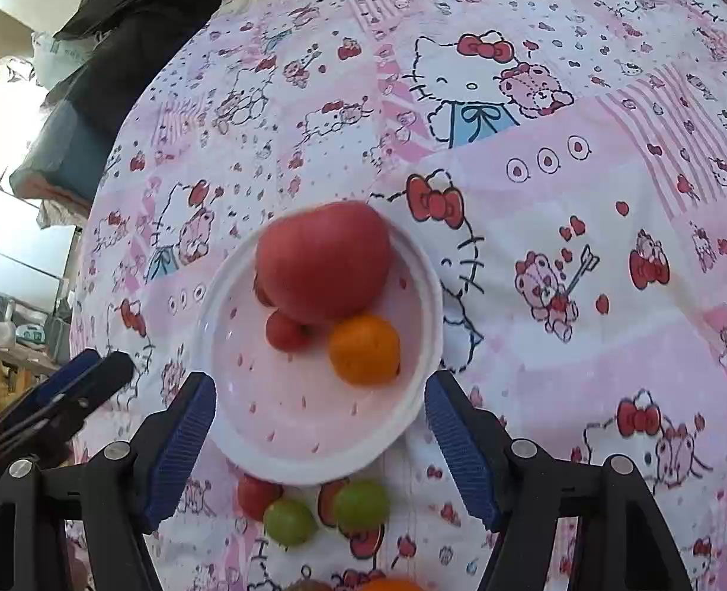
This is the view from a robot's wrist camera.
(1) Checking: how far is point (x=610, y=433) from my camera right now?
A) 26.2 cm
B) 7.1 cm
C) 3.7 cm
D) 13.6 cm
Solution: D
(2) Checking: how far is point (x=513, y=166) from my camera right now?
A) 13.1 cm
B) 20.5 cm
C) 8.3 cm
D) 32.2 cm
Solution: B
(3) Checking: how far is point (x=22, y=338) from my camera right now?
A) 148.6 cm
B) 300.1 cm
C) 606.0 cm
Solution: A
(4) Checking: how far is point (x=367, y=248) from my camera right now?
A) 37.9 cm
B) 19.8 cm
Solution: B
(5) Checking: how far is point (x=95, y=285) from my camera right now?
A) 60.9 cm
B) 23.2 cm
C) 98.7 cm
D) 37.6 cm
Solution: D
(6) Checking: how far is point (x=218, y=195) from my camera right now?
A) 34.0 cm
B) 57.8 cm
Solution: A
